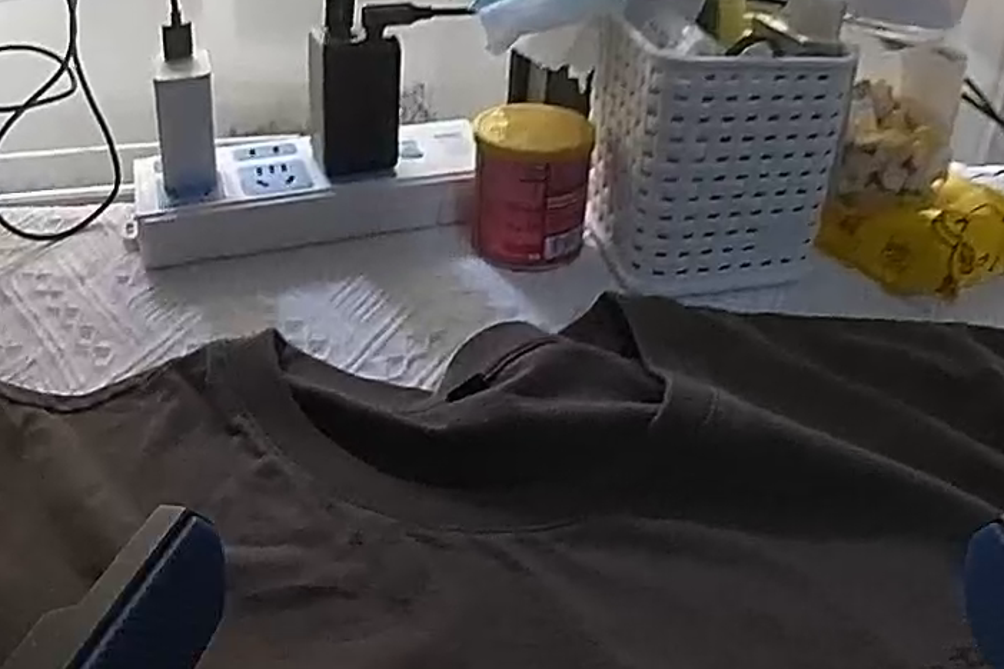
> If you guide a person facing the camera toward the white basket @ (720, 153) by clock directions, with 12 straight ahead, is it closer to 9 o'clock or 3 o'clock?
9 o'clock
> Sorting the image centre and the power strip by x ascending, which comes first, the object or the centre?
the object
